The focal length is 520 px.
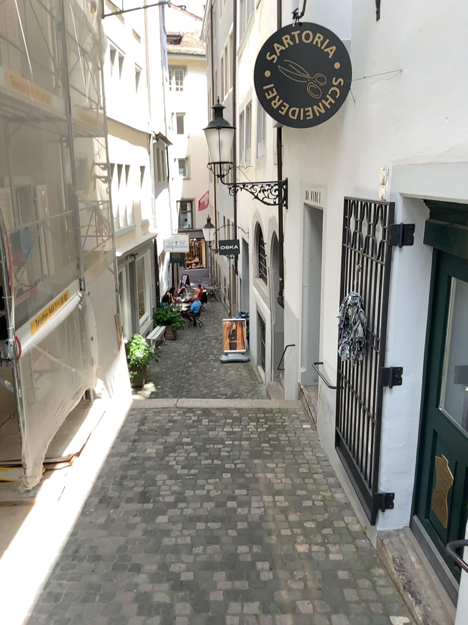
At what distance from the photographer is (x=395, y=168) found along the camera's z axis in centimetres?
283

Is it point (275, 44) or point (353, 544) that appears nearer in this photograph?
point (275, 44)

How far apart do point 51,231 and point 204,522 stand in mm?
2854

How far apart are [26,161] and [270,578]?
3.52m

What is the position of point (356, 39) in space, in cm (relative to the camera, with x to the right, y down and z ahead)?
(81, -183, 351)

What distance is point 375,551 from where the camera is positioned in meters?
3.36

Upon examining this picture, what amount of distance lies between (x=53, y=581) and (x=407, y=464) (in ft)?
7.40

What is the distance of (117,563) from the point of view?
3291 millimetres

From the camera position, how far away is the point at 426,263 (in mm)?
2957

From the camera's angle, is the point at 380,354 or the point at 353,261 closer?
the point at 380,354

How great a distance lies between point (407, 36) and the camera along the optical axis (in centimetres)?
258

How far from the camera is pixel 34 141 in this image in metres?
4.31

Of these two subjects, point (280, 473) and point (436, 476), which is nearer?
point (436, 476)

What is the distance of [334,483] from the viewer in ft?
14.5

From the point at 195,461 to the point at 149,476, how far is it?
50 centimetres

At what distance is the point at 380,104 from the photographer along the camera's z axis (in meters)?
3.09

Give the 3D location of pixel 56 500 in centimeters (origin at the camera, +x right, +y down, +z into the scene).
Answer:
(-142, 151, 414)

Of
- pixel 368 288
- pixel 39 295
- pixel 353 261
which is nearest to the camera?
pixel 368 288

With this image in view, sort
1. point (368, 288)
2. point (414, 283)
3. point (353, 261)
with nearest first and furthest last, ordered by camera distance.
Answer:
1. point (414, 283)
2. point (368, 288)
3. point (353, 261)

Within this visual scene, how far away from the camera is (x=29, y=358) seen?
417 cm

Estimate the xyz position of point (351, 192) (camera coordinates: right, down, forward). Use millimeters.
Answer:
(875, -886, 3928)

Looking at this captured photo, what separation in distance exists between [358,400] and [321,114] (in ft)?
6.44

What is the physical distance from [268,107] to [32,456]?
327cm
